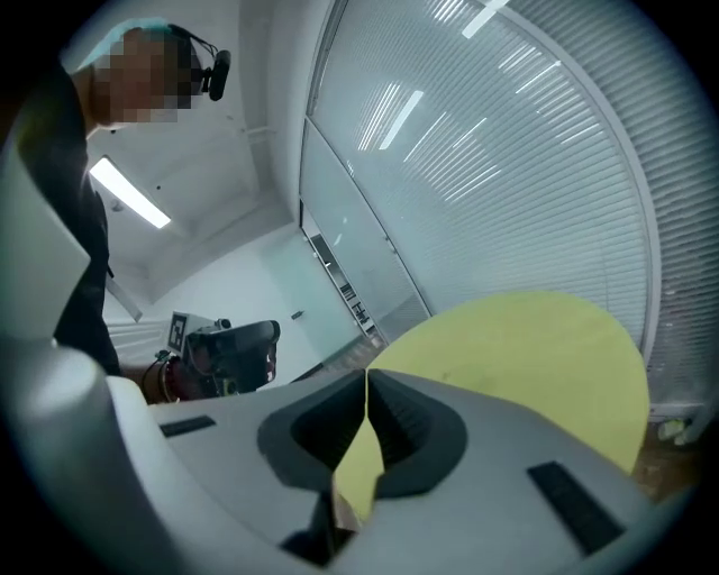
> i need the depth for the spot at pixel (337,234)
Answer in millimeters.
1607 millimeters
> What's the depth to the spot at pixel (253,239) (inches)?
98.3 inches
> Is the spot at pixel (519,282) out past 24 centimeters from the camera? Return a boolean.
True
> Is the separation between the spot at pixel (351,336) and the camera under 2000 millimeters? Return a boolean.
False
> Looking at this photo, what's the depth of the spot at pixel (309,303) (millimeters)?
2632 millimeters
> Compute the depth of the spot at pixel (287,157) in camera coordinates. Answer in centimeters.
163.7 centimeters
